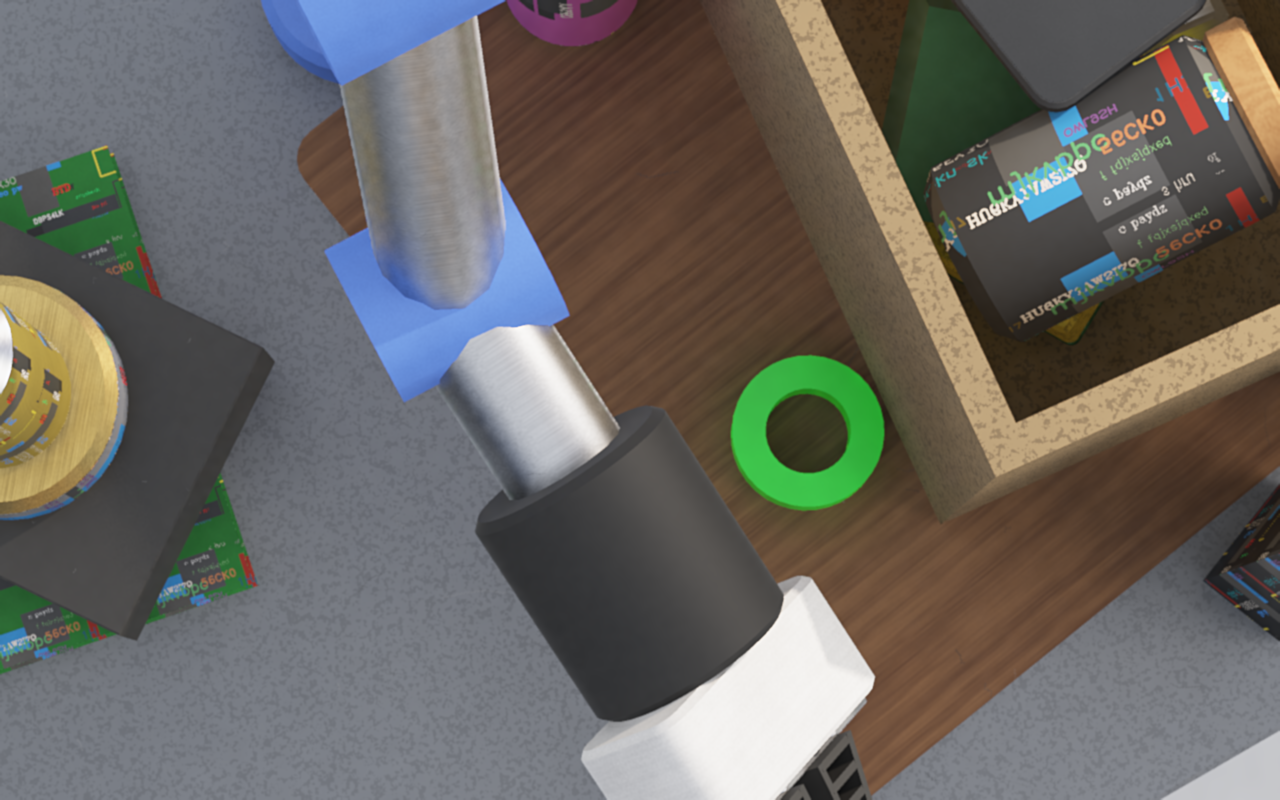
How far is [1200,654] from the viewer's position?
142.1 cm

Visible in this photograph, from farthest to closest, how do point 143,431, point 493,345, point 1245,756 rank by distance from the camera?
point 1245,756 > point 143,431 > point 493,345

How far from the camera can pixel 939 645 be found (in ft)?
4.66

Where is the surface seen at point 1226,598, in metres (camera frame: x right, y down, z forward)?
(0.221, 0.075, 1.419)

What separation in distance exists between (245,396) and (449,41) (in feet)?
1.12

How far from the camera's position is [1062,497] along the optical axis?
56.12 inches

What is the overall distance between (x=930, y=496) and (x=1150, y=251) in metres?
0.18

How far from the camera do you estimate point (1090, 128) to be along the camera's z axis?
1261 mm

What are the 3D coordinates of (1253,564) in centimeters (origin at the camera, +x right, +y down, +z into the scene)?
(21.3, 5.7, 131.0)

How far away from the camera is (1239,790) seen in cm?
215.5

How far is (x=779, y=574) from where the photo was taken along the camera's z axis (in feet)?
4.67

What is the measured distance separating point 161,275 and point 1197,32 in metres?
0.40

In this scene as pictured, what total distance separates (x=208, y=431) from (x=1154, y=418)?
13.33 inches

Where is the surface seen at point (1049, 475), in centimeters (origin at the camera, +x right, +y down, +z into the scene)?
(15.5, 2.9, 142.6)

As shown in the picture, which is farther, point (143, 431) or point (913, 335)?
point (143, 431)

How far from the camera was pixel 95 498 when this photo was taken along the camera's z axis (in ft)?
4.46

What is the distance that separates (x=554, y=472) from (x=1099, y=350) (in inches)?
12.16

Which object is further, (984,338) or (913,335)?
(984,338)

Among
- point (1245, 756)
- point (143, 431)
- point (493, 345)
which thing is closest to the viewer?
point (493, 345)

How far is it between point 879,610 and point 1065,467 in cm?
8.8

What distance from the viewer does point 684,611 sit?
1.19m

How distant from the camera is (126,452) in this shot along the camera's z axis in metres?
1.36

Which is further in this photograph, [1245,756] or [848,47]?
[1245,756]
